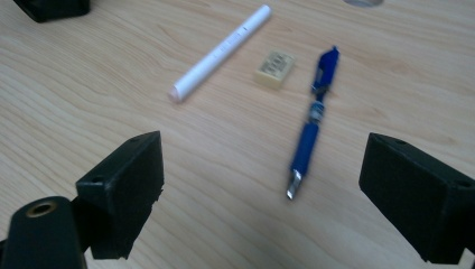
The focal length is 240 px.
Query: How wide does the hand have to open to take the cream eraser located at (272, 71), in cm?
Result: 2.2 centimeters wide.
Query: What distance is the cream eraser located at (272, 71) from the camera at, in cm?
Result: Roughly 19.3 centimeters.
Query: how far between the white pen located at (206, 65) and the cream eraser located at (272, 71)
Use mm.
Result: About 54 millimeters apart.
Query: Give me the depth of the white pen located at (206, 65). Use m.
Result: It's 0.201 meters away.
